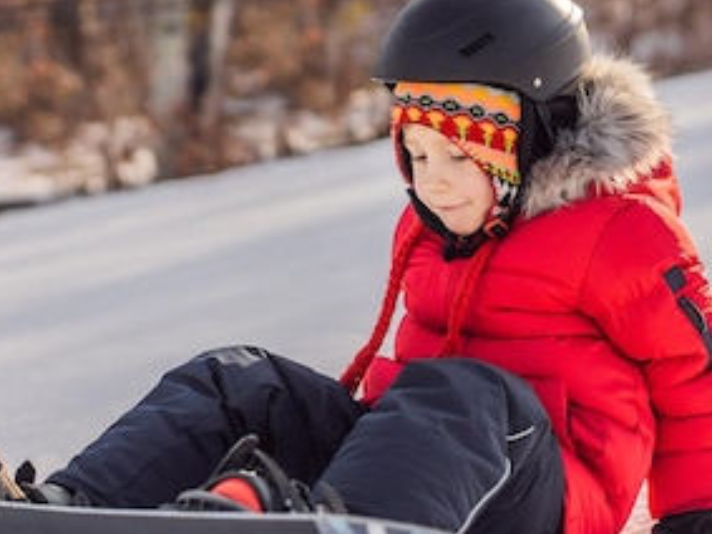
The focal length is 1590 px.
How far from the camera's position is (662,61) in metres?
10.4

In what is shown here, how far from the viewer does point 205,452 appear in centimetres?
225

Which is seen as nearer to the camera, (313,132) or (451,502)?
(451,502)

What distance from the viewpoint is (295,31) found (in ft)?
32.9

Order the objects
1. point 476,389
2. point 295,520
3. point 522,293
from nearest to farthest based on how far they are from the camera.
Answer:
point 295,520 < point 476,389 < point 522,293

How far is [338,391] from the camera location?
2.38m

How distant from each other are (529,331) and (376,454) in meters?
0.55

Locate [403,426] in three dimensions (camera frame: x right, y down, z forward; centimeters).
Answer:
(6, 20, 198)

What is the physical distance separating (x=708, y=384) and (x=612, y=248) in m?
0.25

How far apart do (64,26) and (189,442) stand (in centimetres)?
776

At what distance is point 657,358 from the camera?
2379 mm

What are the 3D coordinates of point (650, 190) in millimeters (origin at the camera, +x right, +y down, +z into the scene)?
(468, -122, 2530)

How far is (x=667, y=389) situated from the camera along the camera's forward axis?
2385 mm

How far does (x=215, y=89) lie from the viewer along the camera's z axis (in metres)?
9.79

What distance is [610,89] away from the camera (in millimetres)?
2522

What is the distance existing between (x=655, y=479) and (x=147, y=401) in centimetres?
79

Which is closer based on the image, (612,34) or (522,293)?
(522,293)

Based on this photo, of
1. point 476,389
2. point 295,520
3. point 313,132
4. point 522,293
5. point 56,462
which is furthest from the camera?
point 313,132

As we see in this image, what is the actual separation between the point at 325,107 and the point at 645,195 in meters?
7.40

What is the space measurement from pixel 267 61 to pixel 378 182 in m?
3.42

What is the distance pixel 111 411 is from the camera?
372 centimetres

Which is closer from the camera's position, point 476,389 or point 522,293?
point 476,389

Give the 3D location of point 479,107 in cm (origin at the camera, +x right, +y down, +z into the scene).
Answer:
(19, -25, 246)
